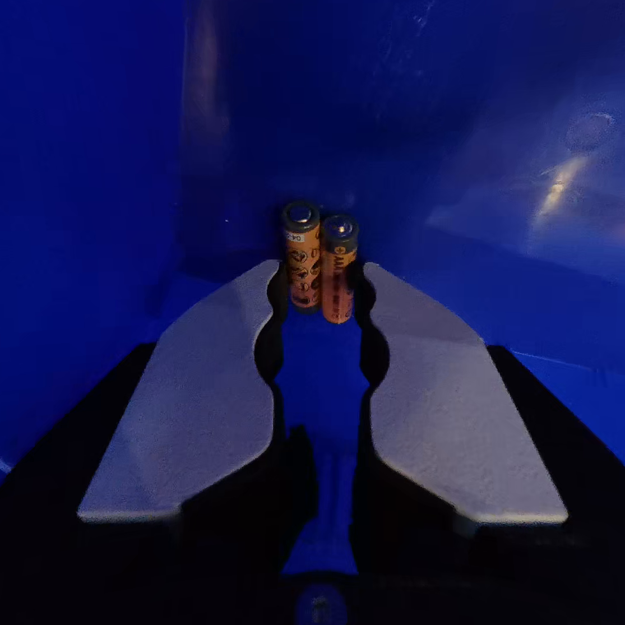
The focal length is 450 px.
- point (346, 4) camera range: 81 mm
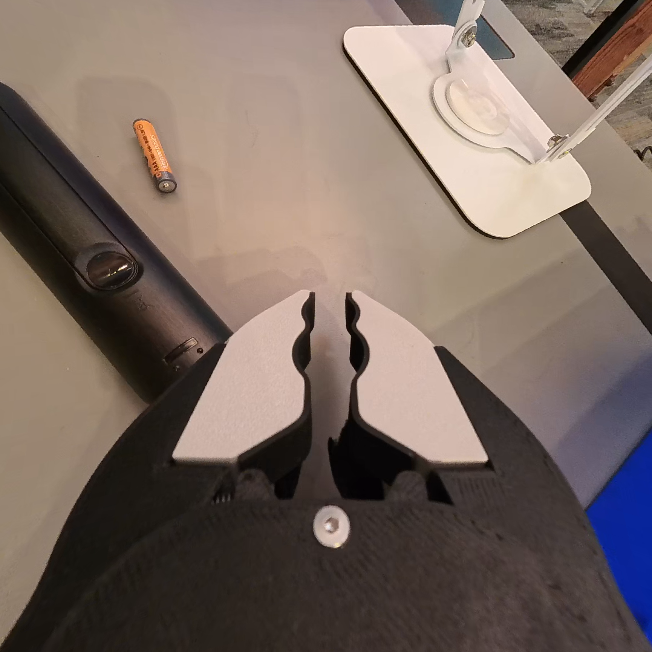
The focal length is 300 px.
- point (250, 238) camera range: 170 mm
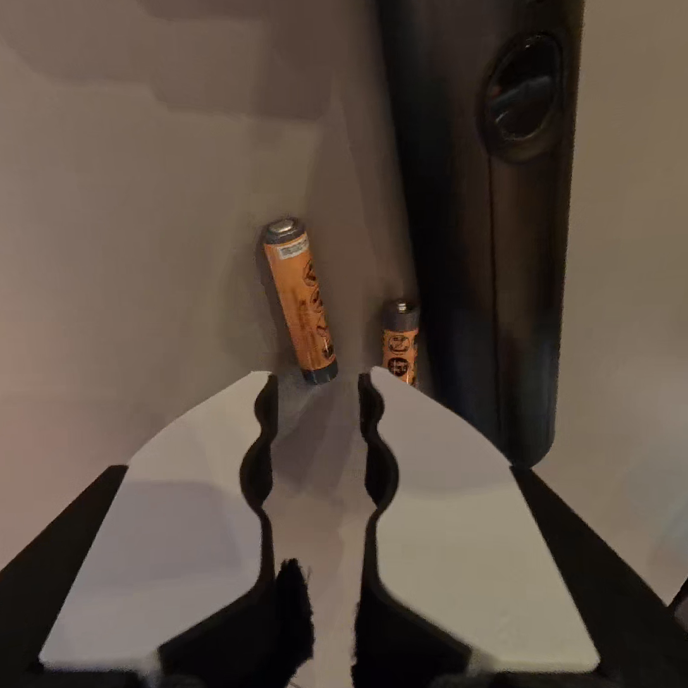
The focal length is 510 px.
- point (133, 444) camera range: 134 mm
